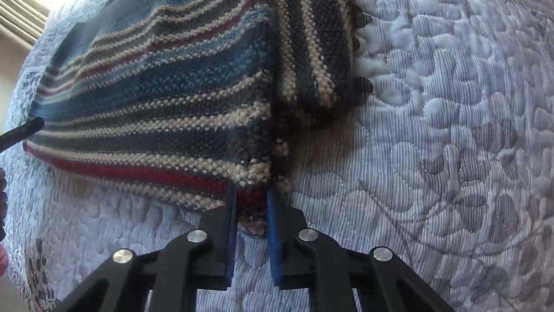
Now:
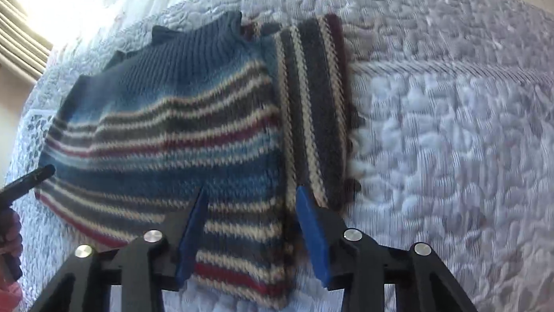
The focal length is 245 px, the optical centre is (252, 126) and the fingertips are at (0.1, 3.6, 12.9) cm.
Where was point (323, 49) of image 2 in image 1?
out of view
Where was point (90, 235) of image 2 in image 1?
[69, 168]
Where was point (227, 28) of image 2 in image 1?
out of view
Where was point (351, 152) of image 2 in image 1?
[358, 49]
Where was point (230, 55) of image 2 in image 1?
out of view
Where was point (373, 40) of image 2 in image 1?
out of view
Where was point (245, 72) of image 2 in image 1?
out of view
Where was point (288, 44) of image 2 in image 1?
out of view
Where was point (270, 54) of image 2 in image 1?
out of view
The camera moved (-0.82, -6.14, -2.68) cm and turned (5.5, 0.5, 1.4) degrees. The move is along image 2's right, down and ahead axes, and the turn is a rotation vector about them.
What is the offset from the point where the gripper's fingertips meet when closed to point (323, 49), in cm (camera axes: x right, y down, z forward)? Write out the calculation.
Same point in image 1: out of view, so can't triangulate
Depth ≈ 19.2 cm
Right of the camera ≈ 6.0 cm
Down from the camera ≈ -6.5 cm
Offset = (right, down, depth) - fingertips = (6.0, -6.5, 19.2) - (0.1, 3.6, 12.9) = (5.9, -10.1, 6.3) cm
Between the fingers? no
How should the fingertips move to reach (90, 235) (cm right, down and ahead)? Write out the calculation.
Same point in image 1: (69, 168)
Lens distortion: too large to triangulate
Depth ≈ 23.7 cm
Right of the camera ≈ -20.4 cm
Down from the camera ≈ 13.6 cm
Offset = (right, down, depth) - fingertips = (-20.4, 13.6, 23.7) - (0.1, 3.6, 12.9) = (-20.5, 10.0, 10.8) cm
Between the fingers? no
